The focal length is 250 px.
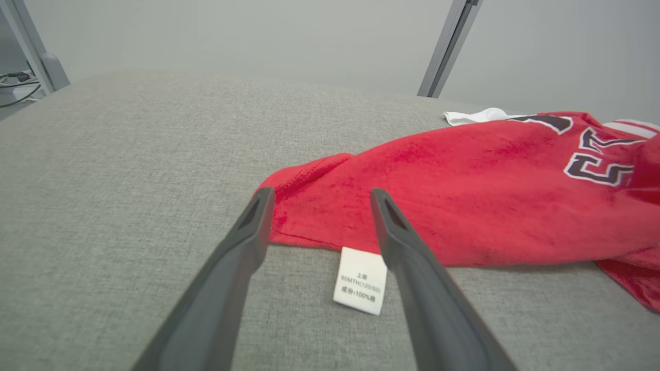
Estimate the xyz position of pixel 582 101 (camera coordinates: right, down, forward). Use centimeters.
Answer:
(70.7, -21.5, 67.8)

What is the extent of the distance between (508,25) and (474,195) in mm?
637

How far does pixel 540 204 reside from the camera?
16.3cm

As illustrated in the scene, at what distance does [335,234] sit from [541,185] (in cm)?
14.5

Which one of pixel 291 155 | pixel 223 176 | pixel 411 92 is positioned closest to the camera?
pixel 223 176

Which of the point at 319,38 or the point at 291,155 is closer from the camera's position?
the point at 291,155

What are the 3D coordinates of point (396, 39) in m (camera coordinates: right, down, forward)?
(0.159, -0.327, 0.591)

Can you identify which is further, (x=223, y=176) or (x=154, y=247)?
(x=223, y=176)

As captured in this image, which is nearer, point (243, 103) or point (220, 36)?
point (243, 103)

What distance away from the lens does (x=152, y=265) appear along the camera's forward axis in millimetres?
132

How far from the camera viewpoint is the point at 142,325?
0.369 feet

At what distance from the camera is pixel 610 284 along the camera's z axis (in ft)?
0.517

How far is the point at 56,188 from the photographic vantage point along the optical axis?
0.162 metres

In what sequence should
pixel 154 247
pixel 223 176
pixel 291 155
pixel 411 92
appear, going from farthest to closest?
pixel 411 92
pixel 291 155
pixel 223 176
pixel 154 247

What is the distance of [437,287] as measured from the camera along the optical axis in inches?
2.48

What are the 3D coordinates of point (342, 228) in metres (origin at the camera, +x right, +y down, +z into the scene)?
(0.008, 0.030, 0.152)

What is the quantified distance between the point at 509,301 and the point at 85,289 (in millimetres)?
225

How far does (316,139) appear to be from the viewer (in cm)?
23.5

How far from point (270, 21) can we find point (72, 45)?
0.517 metres

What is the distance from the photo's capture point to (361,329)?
12.3 centimetres

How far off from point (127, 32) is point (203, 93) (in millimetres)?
515

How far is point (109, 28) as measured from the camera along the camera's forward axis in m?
0.577

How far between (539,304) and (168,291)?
7.98 inches
